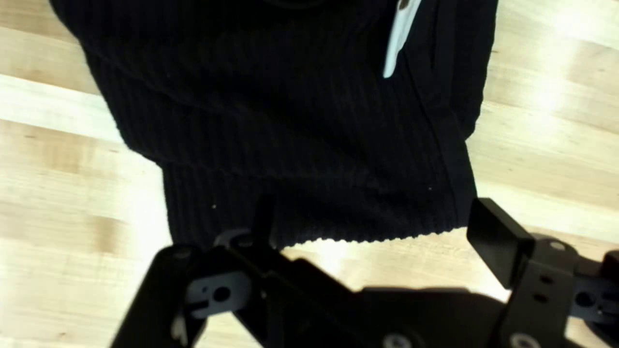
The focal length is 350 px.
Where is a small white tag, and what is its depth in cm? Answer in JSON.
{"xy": [394, 46], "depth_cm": 16.9}
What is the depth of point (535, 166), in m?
0.266
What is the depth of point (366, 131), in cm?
19.7
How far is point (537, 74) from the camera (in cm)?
24.2
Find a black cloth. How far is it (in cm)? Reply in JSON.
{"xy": [252, 99], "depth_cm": 17.5}
